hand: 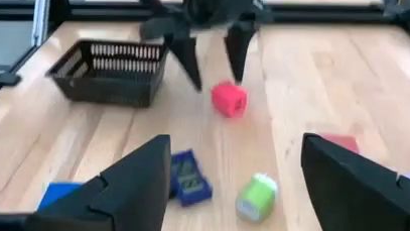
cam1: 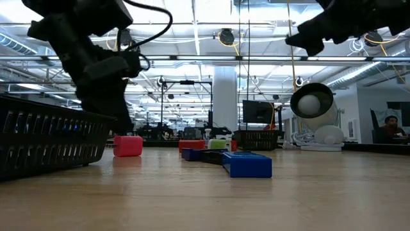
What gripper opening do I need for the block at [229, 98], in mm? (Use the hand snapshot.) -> 50 millimeters
